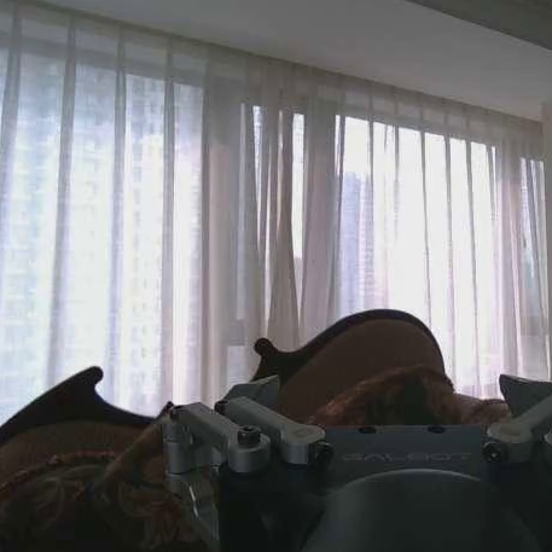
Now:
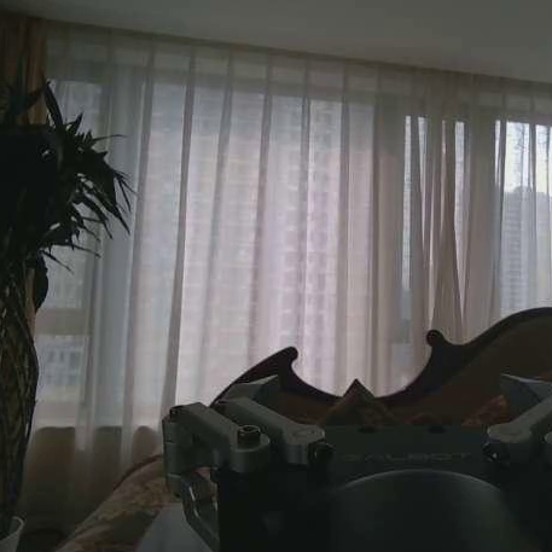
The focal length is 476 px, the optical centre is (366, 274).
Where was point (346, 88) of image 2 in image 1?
[169, 66]
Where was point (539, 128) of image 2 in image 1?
[377, 127]
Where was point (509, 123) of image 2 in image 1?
[347, 120]
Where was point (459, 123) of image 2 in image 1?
[297, 116]
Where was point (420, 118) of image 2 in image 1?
[256, 108]
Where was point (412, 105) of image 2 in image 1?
[246, 92]
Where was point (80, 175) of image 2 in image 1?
out of view
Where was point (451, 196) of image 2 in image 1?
[288, 192]
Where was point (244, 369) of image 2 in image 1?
[44, 389]
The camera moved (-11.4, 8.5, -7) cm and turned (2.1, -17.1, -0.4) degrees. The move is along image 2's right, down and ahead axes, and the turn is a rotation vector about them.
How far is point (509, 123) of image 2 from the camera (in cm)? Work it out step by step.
Match in image 1: (347, 120)
Lens distortion: small
With the camera's turn undone = (347, 120) rotated by (-2.1, 17.1, 0.4) degrees = (492, 135)
Disparity in x = 492 - 509 = -17 px
Pixels from centre = 492 - 366 = 126 px
Depth = (focal length * move right - pixels from centre * move ahead) / disparity = (476 * (-11.4) - 126 * (-7)) / (-17) = (-5426.4 - (-882)) / (-17) = -4544.4 / (-17) = 267.3 cm
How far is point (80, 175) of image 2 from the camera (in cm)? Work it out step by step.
Match in image 1: out of view, so can't triangulate
Depth by eye ≈ 161.3 cm
